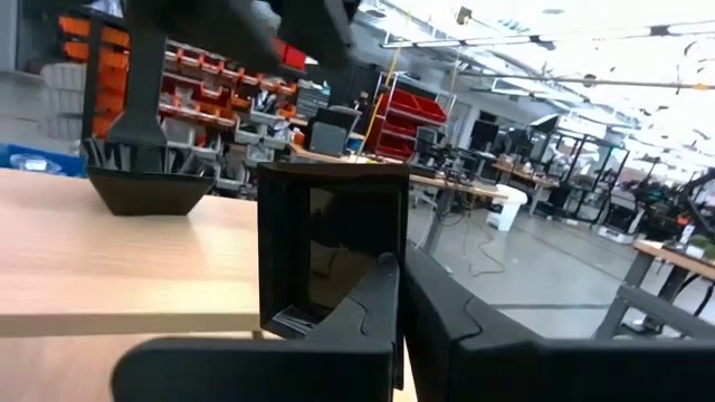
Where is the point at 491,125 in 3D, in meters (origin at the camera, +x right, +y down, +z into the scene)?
(1.801, -1.053, 4.891)

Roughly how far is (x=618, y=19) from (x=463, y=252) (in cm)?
290.9

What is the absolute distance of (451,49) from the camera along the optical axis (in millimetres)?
4688

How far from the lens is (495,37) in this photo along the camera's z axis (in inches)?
174.58

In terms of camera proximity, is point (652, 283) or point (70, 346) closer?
point (70, 346)

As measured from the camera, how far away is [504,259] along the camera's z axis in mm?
3561

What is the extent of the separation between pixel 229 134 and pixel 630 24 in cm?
407.5

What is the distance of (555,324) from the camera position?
98.87 inches

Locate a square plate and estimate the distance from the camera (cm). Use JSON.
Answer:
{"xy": [333, 259], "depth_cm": 12.3}

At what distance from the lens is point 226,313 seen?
18.9cm

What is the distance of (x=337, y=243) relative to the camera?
12.2 cm

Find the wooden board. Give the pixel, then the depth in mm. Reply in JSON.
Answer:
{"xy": [123, 262], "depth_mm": 207}

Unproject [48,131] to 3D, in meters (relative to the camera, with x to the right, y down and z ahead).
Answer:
(-1.864, -0.430, 2.135)

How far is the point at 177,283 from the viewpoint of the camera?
0.202 metres

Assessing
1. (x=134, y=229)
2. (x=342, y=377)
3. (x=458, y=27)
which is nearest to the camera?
(x=342, y=377)

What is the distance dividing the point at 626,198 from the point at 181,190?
18.621 ft

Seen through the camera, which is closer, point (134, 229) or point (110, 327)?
point (110, 327)

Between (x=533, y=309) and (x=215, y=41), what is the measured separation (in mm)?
2949

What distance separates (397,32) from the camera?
4586mm
